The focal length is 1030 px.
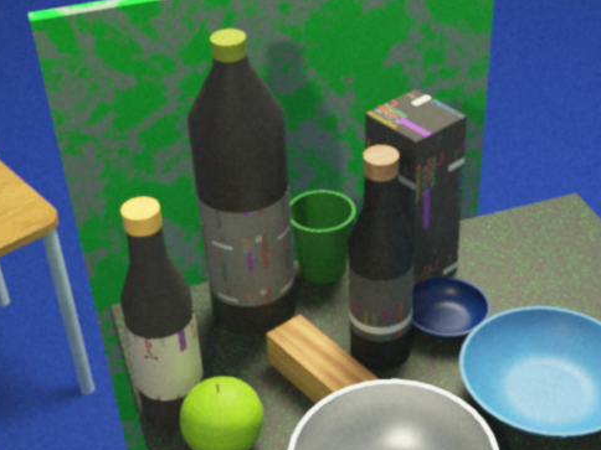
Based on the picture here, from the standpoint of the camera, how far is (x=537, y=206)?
3.906ft

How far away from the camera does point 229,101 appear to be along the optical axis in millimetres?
893

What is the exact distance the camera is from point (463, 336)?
3.270ft

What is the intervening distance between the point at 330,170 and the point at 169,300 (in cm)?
58.5

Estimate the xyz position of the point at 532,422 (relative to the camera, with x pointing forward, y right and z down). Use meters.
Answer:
(0.925, 0.210, 0.180)

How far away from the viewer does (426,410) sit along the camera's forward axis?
896 millimetres

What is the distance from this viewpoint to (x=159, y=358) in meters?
0.889

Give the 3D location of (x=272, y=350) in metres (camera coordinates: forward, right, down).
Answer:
(0.990, -0.027, 0.121)

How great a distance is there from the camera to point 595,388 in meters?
0.952

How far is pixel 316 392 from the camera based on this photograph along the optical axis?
0.951 m

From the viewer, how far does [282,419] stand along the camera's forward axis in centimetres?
94.8

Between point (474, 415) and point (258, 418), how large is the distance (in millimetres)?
186

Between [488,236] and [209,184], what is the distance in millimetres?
368

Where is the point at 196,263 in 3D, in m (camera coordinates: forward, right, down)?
(1.429, -0.144, 0.053)

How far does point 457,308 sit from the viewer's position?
3.451 ft
